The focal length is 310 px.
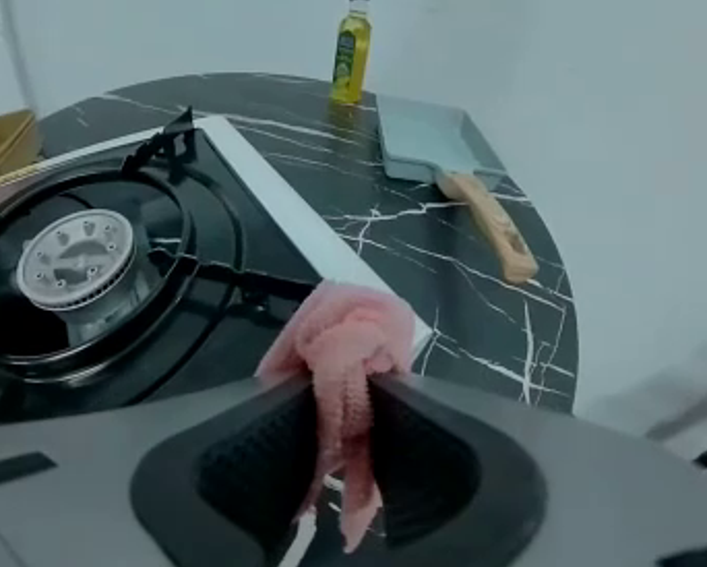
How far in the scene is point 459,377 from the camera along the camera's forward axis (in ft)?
0.733

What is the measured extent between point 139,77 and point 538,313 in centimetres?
98.9

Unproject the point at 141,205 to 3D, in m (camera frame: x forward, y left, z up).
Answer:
(0.161, 0.127, 0.042)

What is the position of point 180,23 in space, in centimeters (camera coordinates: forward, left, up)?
(56.7, 45.8, 65.0)

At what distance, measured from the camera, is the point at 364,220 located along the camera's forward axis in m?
0.311

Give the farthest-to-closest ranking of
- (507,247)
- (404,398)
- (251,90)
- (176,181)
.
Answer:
(251,90) → (507,247) → (176,181) → (404,398)

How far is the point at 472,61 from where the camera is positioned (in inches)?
22.87

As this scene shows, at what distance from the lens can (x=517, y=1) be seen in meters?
0.430

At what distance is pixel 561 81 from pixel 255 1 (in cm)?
81.2

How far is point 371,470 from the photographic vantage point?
11.1 centimetres

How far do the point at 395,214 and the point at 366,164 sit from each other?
0.099 meters

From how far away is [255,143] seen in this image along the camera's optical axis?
37.3 cm

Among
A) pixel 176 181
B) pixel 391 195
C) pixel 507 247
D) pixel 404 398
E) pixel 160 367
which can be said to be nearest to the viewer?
pixel 404 398

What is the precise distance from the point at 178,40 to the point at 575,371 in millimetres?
1026

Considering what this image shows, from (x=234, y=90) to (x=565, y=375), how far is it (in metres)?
0.639

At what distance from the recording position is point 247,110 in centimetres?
43.4

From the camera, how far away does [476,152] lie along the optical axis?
0.427 metres

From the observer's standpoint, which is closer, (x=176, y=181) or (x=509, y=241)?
(x=176, y=181)

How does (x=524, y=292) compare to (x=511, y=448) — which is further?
(x=524, y=292)

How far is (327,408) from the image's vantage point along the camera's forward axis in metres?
0.103

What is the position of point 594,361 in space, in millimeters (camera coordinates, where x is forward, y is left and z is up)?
(708, -624, -226)

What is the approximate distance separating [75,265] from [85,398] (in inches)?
3.27
